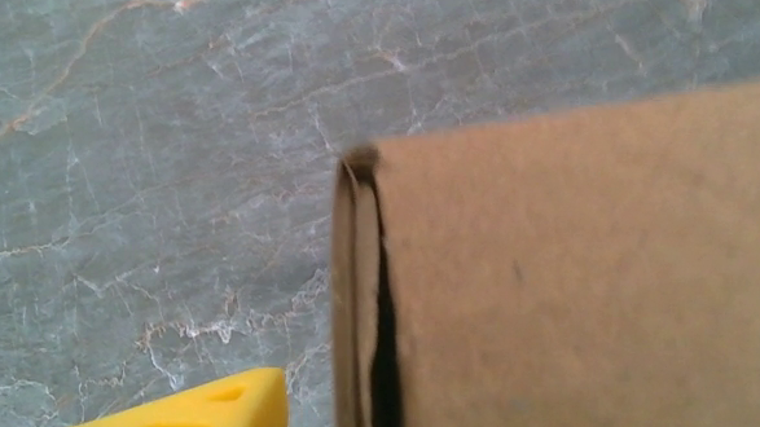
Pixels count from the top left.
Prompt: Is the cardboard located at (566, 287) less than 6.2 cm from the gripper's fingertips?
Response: no

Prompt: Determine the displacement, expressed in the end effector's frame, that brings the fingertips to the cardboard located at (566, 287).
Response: 6.5 cm to the right, then 3.4 cm down, then 8.2 cm forward

